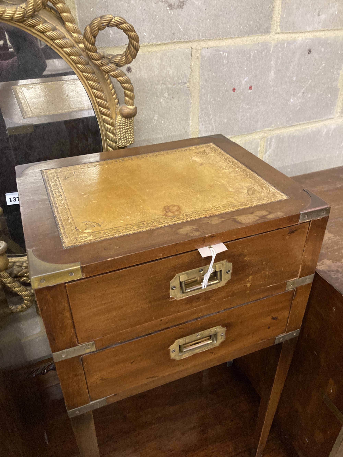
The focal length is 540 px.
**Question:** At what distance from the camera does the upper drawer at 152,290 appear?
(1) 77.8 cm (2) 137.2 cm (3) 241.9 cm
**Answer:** 1

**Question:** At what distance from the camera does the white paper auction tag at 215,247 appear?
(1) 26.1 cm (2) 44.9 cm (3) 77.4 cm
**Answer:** 3

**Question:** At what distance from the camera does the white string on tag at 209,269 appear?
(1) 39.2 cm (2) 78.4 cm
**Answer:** 2

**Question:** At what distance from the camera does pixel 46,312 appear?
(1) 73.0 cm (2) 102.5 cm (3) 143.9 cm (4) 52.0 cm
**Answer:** 1

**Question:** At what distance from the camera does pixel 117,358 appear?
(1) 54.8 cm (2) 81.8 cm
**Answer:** 2

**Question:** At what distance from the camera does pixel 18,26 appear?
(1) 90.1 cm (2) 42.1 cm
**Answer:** 1

